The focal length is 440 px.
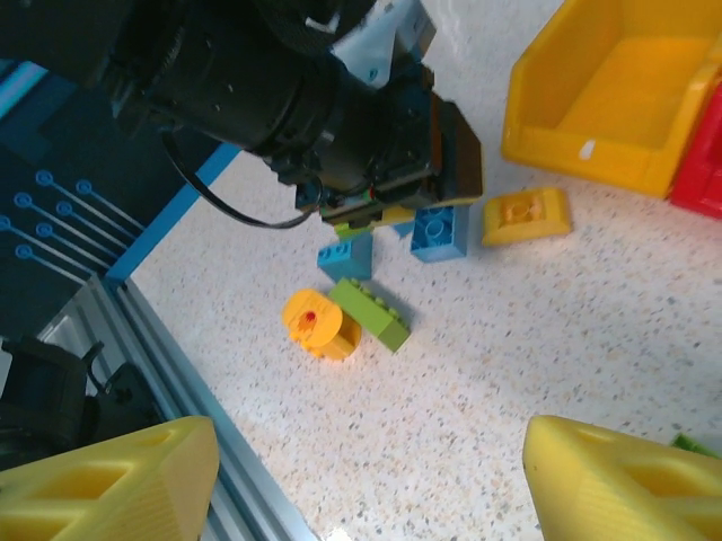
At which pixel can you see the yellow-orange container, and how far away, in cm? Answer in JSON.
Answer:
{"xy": [608, 90], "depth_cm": 35.8}

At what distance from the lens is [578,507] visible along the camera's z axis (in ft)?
0.24

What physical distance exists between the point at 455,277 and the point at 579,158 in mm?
120

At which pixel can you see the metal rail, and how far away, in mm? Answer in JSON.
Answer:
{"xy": [169, 361], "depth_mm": 451}

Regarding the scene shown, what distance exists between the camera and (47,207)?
21.89 inches

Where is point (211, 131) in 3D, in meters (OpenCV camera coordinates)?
(-0.062, -0.059, 0.179)

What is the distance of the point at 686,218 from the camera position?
0.928ft

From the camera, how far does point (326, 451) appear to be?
0.32 meters

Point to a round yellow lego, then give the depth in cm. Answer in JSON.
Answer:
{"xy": [319, 325], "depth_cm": 34.0}

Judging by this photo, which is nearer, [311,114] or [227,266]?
[311,114]

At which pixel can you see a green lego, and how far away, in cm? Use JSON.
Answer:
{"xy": [369, 313], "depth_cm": 32.3}

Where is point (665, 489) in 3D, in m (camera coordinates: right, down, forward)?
(0.049, 0.035, 0.071)

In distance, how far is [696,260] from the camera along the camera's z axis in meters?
0.27

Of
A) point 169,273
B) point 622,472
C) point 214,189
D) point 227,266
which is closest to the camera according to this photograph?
point 622,472

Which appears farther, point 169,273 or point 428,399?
point 169,273

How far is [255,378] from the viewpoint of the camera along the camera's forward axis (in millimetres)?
385

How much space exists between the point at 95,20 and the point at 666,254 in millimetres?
316

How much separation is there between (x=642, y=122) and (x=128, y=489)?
39.1cm

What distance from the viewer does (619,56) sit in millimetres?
369

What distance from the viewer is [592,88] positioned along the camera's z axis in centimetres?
36.4

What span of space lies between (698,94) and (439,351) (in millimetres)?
215
